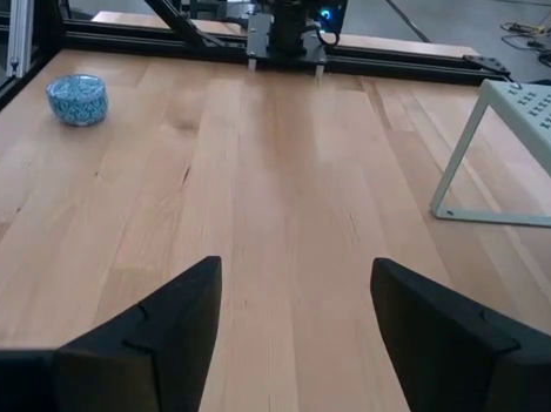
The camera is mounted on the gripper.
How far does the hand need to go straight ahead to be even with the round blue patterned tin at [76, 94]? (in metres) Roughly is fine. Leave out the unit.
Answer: 0.34
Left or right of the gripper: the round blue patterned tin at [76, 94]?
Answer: left
